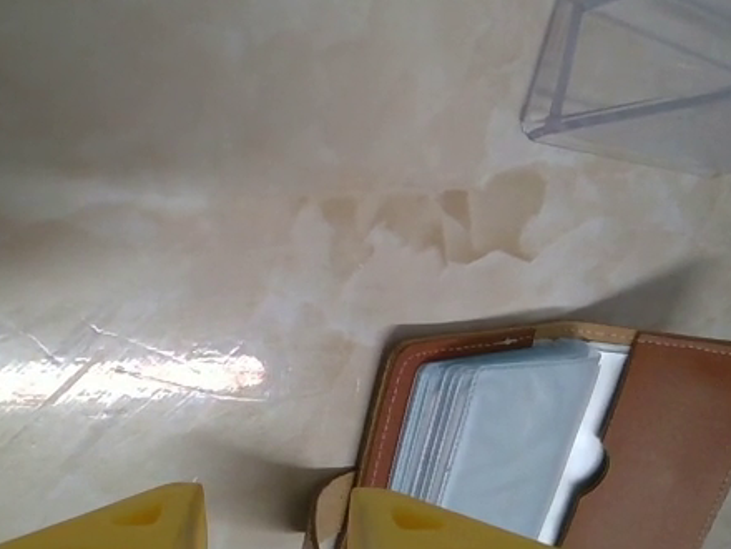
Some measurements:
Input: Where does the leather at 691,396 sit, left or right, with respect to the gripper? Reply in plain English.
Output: Right!
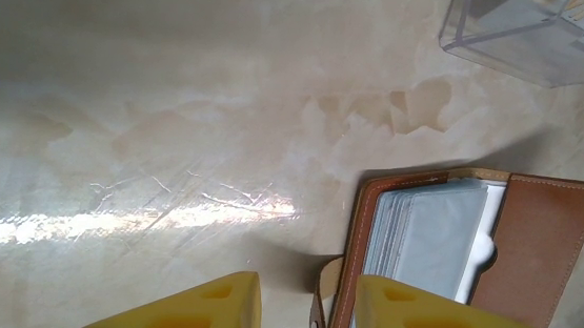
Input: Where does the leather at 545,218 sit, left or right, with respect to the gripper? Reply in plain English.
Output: Right!
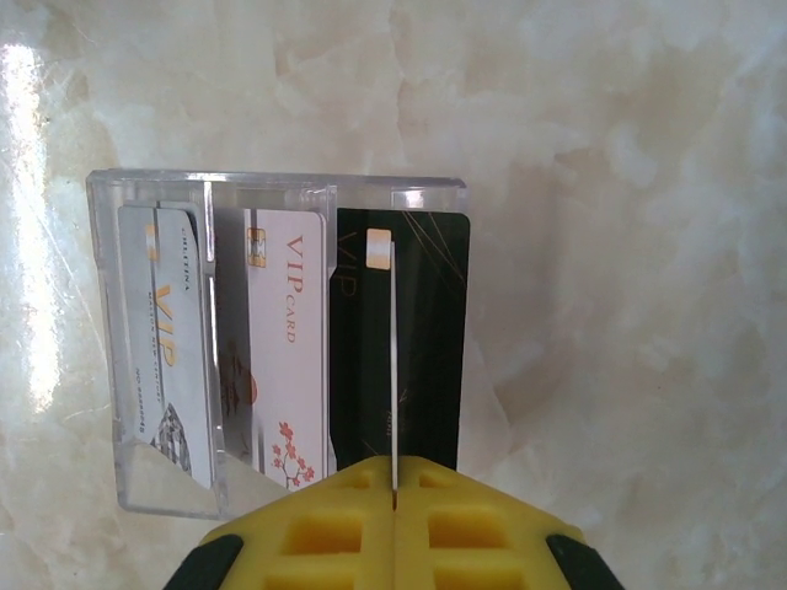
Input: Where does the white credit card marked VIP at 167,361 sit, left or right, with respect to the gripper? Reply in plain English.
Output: Left!
